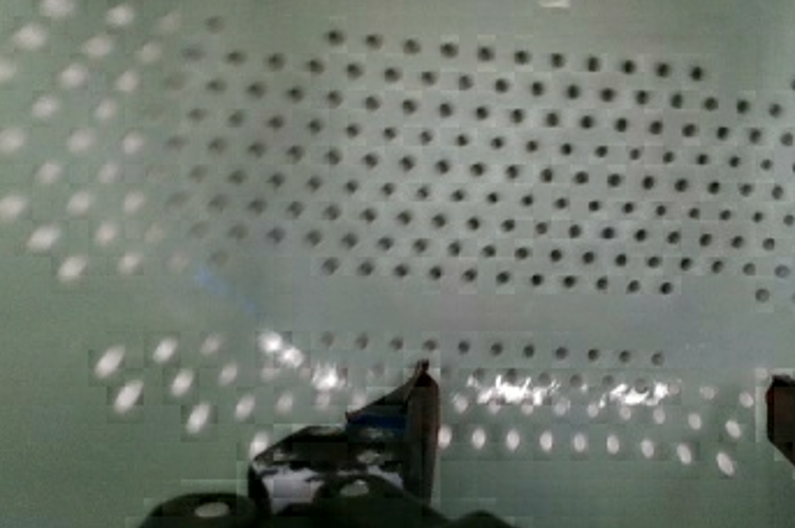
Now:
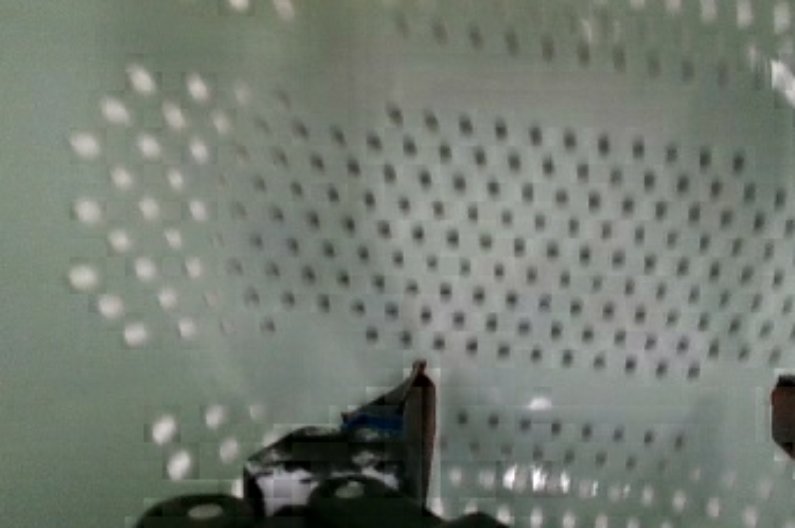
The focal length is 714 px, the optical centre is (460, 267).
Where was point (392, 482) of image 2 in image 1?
on the gripper
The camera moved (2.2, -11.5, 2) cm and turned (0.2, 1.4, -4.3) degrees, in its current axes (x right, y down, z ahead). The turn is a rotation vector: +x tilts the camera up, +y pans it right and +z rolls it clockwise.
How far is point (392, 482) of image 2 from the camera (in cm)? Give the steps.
In image 1: it moves with the camera, so can't triangulate
Estimated depth ≈ 10.9 cm
